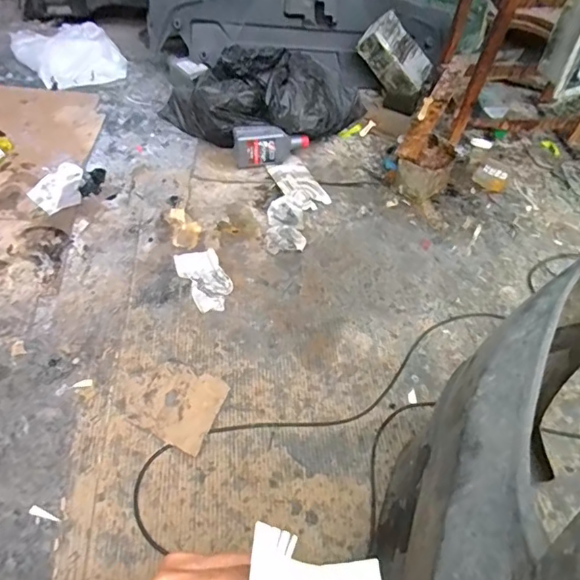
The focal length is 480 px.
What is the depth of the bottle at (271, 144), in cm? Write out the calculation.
Opposite edges: (233, 148), (309, 142)
True span ≈ 22.5 cm
Span in pixels = sqrt((309 - 233)^2 + (148 - 142)^2) = 76 px
Depth = focal length * true span / span in pixels = 480 * 22.5 / 76 = 142.1 cm
